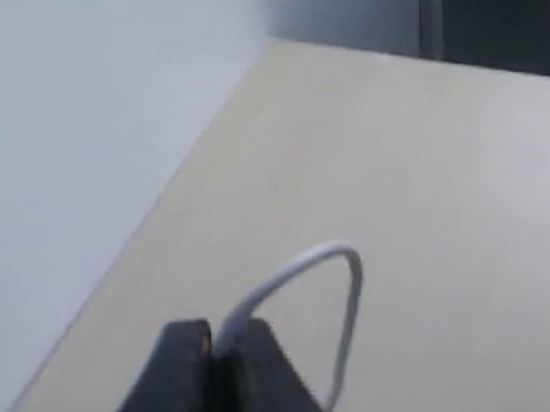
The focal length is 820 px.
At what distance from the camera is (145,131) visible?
81.2cm

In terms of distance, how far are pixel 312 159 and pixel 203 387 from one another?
80.8 centimetres

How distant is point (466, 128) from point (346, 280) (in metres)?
0.238

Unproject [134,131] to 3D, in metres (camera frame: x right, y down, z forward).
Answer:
(-0.137, -0.073, 0.796)

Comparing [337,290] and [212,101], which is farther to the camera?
[212,101]

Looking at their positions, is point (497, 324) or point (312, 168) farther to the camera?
point (312, 168)

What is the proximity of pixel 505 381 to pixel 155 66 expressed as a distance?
0.423m

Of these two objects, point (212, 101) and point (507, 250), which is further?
point (212, 101)

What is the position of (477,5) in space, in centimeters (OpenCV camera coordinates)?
(57.9, -57.8, 241.2)

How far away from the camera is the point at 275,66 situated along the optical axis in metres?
1.020

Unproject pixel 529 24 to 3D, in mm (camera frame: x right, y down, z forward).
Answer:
(698, -504, 2332)

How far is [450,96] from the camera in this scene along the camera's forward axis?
3.087ft

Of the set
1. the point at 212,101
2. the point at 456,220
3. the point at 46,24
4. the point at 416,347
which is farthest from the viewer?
the point at 212,101

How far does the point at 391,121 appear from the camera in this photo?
0.925 meters

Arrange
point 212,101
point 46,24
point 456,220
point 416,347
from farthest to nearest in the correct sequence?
1. point 212,101
2. point 456,220
3. point 416,347
4. point 46,24

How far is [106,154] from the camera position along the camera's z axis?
762 millimetres

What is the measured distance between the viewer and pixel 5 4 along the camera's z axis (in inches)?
23.19

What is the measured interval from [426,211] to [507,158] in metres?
0.110

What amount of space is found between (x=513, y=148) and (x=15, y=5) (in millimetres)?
525

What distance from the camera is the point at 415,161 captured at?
0.879 metres

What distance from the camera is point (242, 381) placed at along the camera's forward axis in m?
0.099

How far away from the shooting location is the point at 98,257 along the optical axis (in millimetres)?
799

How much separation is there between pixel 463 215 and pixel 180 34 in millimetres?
332
